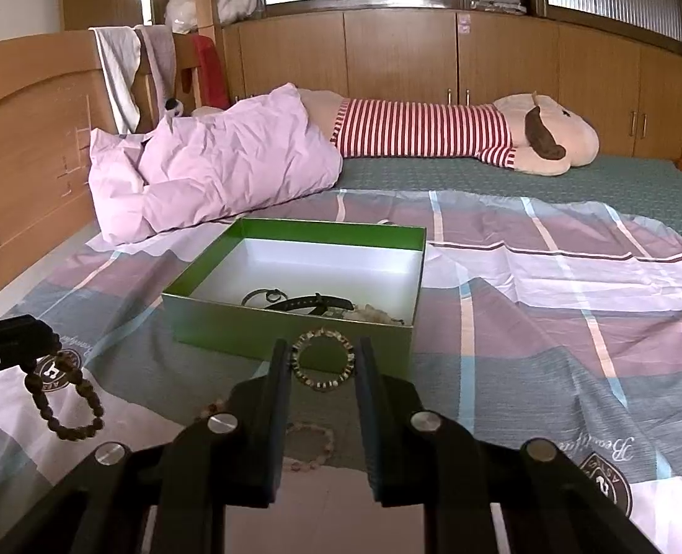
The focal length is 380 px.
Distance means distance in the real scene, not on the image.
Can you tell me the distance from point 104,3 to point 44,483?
105.26 inches

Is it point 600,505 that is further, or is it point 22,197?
point 22,197

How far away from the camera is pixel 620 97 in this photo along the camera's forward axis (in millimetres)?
1027

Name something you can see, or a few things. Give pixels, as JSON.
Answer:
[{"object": "dark wooden bead bracelet", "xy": [65, 401]}, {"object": "patterned ring bracelet", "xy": [322, 359]}]

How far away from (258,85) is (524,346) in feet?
4.13

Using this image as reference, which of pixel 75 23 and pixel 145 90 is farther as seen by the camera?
pixel 75 23

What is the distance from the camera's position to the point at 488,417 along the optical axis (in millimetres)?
320

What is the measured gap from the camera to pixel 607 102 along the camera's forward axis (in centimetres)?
105.2

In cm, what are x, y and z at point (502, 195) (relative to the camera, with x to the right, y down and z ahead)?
(36.5, -17.9, 79.2)

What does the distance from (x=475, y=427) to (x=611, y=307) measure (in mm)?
289

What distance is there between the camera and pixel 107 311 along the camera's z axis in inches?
18.99

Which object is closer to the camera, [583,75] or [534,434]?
[534,434]

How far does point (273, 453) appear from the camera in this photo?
2.85 inches

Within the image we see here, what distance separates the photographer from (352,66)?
116.9cm

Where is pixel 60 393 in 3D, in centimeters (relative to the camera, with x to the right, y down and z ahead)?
(-32.5, 14.3, 34.4)

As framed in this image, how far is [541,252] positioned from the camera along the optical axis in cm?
56.4

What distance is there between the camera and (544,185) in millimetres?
838

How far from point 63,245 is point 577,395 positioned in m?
0.89
